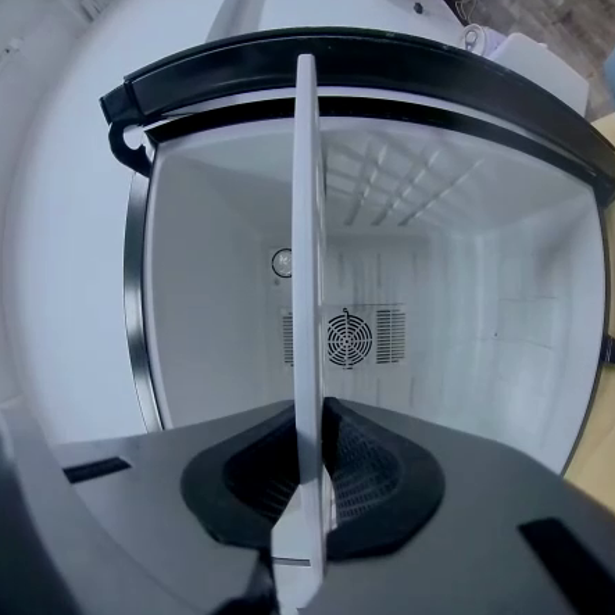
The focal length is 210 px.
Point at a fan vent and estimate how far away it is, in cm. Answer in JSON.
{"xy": [349, 331], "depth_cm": 30.5}
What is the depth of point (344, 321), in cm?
30.4
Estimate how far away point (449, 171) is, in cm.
14.5
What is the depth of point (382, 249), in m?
0.300
